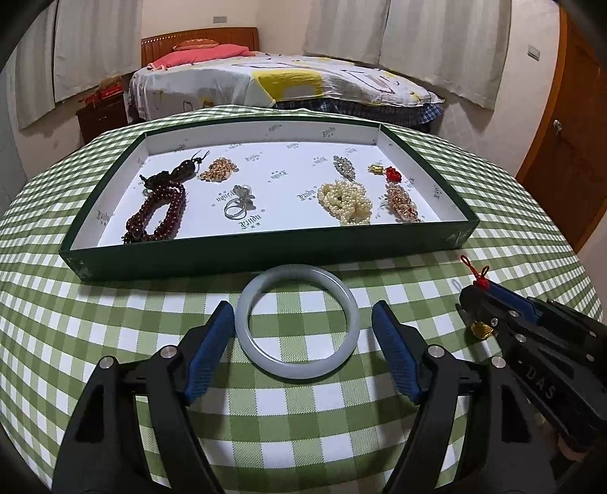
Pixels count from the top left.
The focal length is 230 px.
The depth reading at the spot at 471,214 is 6.5 inches.
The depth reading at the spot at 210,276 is 5.5 inches.
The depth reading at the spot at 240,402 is 3.7 inches.
